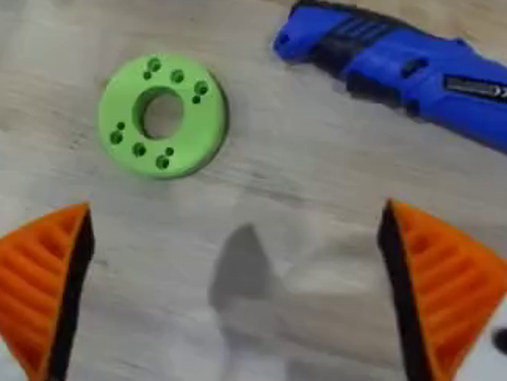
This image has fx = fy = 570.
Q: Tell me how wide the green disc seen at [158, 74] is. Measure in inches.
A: 3.6 inches
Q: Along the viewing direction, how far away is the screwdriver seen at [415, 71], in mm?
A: 352 millimeters
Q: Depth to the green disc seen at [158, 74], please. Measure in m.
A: 0.399 meters
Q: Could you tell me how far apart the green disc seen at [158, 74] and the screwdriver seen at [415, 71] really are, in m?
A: 0.170 meters
